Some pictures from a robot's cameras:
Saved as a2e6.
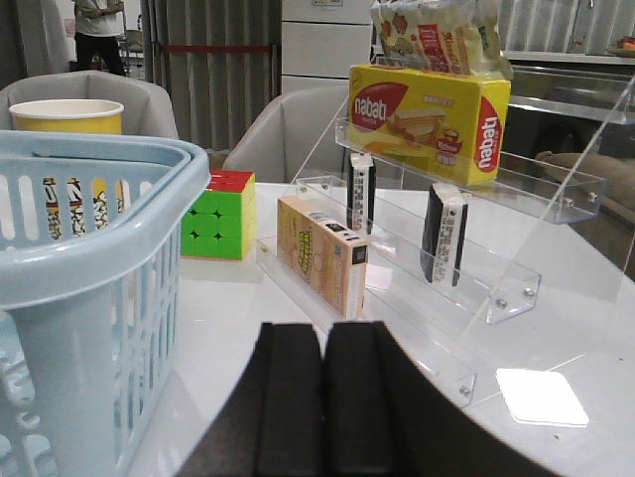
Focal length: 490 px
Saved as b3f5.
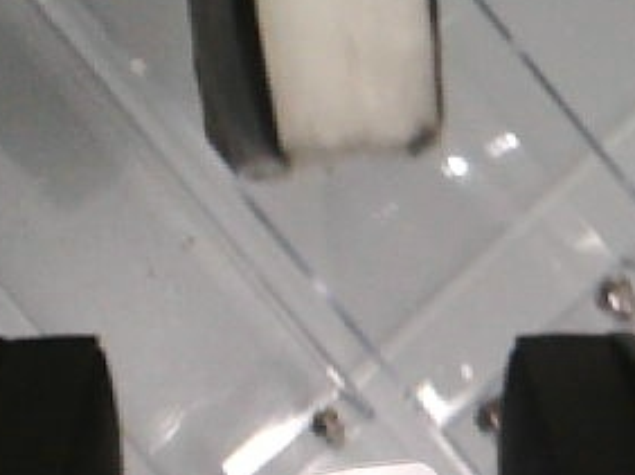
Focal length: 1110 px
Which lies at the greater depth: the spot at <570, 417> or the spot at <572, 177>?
The spot at <572, 177>.
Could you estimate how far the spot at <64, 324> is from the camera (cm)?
Around 27.9 centimeters.
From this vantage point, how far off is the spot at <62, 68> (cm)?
Around 27.8 centimeters.
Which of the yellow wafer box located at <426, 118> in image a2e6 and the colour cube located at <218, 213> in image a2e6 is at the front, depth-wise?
The yellow wafer box.
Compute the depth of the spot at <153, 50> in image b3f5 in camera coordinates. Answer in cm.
Around 28.2 centimeters.
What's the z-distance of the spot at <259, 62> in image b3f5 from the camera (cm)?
Around 14.0 centimeters.
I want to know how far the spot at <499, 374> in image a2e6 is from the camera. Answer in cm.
Around 42.8 centimeters.
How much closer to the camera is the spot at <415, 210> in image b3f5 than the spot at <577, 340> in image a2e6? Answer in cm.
18.8 centimeters.
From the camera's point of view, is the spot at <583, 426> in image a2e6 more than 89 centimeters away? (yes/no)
No.
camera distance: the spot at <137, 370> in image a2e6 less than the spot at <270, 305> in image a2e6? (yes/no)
Yes.
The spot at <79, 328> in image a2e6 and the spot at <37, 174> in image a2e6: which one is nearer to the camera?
The spot at <79, 328> in image a2e6.
